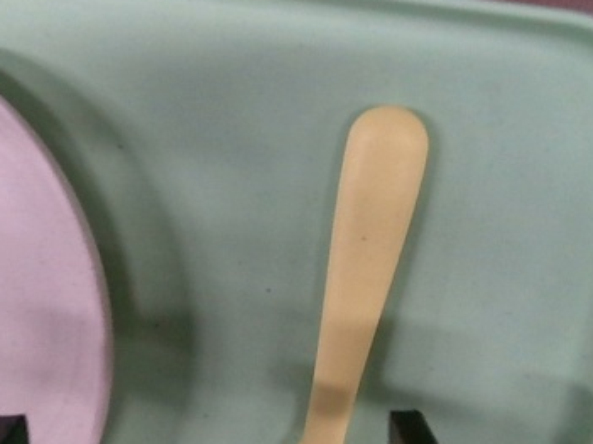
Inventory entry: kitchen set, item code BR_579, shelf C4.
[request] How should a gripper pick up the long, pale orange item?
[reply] Close the fingers gently across its narrow width, so that it doesn't twist or slip as it's lifted.
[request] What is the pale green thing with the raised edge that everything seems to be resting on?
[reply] It looks like a pale green tray.
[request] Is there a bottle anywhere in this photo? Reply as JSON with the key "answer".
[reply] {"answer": "no"}
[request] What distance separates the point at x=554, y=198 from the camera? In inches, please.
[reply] approximately 7.0 inches
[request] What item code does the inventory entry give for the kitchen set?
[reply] The item code for the kitchen set is BR_579.
